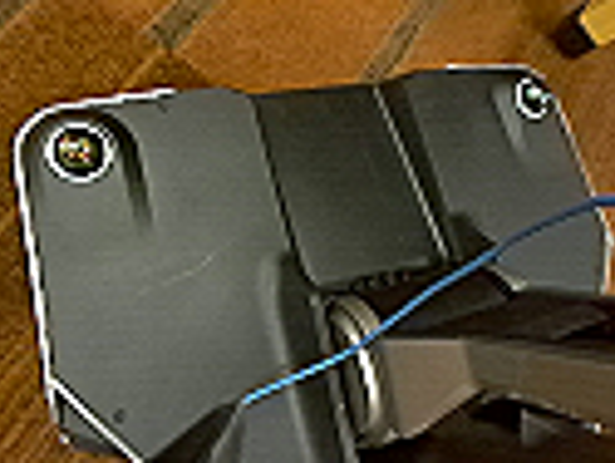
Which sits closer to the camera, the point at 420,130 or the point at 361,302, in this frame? The point at 361,302
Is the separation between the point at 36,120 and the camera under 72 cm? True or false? True
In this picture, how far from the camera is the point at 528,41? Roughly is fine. 105 cm
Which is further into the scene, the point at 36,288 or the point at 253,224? The point at 253,224
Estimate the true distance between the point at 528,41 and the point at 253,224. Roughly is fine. 95 cm
